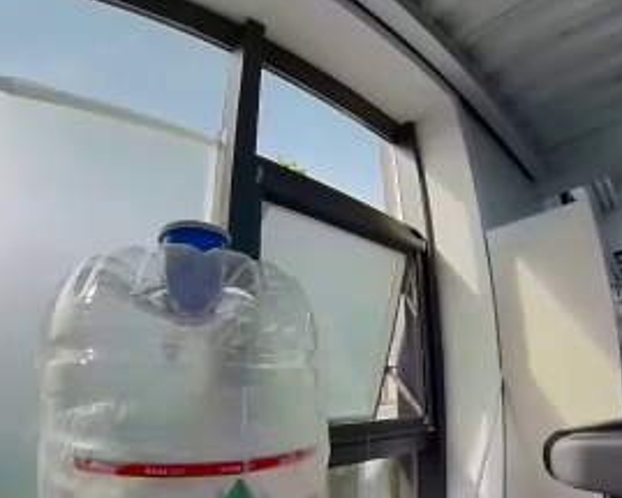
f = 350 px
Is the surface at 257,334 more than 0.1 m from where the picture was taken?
Yep

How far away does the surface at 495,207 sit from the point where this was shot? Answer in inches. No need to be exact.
The depth is 63 in.

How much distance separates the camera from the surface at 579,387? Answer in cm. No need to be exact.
Close to 90 cm.

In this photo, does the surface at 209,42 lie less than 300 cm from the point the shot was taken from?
Yep

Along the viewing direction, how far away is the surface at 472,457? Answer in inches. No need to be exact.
I'd estimate 43 in.

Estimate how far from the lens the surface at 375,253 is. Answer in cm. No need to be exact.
Around 144 cm.

